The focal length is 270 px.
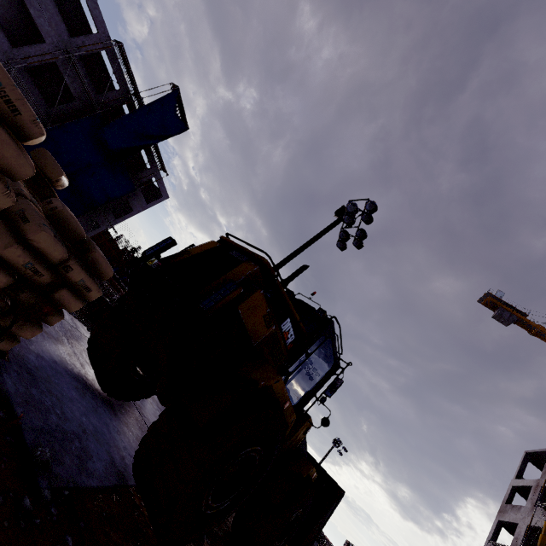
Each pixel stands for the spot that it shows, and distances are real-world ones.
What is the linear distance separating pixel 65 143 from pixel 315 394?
2878 cm

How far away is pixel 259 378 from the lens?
3.46 meters

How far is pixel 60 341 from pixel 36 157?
3071mm

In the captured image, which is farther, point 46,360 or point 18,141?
point 46,360

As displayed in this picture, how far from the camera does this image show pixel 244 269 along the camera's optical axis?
385cm

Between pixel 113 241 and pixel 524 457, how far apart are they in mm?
54555

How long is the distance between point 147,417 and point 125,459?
2.84 metres

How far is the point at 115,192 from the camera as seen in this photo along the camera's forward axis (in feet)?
93.9

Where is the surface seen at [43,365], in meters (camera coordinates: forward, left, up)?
(3.50, 2.95, -1.19)

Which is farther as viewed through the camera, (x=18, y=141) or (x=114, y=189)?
(x=114, y=189)

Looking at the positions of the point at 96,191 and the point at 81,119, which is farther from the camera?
the point at 96,191

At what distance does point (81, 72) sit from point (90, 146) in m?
5.58

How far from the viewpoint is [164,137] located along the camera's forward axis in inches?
1125

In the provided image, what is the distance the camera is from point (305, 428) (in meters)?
6.55

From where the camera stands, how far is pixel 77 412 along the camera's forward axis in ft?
11.4

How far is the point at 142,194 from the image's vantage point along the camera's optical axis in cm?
3572

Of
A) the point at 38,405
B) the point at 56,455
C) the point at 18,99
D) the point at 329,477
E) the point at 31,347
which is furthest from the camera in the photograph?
the point at 329,477

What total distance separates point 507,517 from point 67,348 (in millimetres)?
41668

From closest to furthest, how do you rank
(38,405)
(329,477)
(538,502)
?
(38,405) → (329,477) → (538,502)

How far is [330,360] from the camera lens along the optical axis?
6980 millimetres

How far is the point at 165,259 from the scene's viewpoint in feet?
14.1

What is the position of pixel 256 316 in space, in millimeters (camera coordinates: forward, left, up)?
(3730, 227, -589)

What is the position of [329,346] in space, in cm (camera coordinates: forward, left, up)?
(656, -136, -177)
